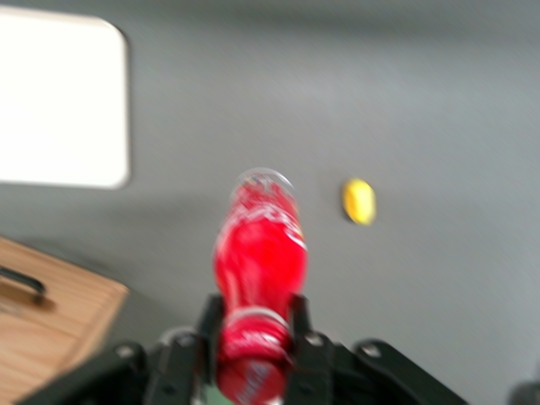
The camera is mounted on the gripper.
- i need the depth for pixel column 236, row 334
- approximately 4.6 inches
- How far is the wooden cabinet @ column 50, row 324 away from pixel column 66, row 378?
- approximately 18.8 inches
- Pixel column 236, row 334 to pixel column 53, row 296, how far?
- approximately 20.8 inches
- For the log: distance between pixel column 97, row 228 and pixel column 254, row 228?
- approximately 20.5 inches
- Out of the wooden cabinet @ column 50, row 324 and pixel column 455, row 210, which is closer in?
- the wooden cabinet @ column 50, row 324
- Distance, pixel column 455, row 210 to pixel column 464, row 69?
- approximately 11.1 inches
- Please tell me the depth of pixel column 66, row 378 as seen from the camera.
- approximately 3.5 inches
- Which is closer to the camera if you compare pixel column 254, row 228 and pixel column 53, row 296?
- pixel column 254, row 228
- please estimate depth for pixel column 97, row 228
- approximately 23.2 inches
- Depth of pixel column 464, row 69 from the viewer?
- approximately 24.4 inches
